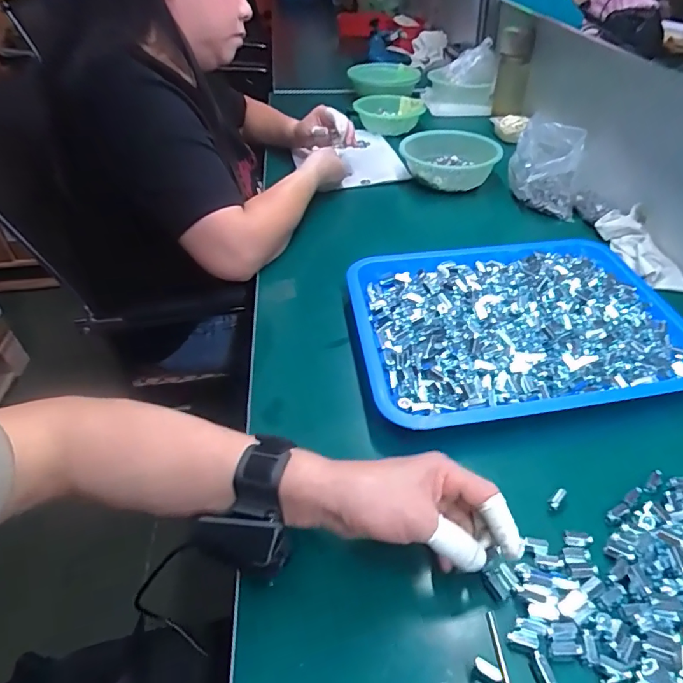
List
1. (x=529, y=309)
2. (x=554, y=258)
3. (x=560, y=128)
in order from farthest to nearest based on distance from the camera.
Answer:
(x=560, y=128), (x=554, y=258), (x=529, y=309)

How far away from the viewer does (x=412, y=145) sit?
92.7 centimetres

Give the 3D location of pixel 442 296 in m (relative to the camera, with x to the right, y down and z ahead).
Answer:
(0.121, -0.053, 0.560)

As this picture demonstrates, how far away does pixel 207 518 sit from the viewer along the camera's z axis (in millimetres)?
361

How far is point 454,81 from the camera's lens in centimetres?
119.0

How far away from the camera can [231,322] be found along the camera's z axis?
0.93m

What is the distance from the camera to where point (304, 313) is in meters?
0.64

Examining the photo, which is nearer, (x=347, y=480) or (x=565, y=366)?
(x=347, y=480)

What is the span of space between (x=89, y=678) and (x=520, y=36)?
1301mm

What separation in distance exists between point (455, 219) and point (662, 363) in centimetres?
47.6

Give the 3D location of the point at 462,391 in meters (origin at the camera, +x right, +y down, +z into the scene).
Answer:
(0.122, 0.050, 0.469)

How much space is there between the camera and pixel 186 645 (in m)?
0.44

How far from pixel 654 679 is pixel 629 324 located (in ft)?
1.20

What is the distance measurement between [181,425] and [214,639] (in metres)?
0.21

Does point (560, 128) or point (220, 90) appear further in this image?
point (220, 90)

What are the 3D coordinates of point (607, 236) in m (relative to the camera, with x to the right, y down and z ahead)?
(0.426, -0.168, 0.724)

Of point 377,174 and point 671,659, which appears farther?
point 377,174

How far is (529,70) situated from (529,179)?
1.515ft

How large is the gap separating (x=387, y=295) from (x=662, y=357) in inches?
13.15

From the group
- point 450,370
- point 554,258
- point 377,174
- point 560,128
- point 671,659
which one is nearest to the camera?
point 671,659

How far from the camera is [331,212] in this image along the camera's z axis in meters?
0.87

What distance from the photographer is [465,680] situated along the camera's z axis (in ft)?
1.05

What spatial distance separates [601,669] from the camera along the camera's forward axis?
1.001 ft
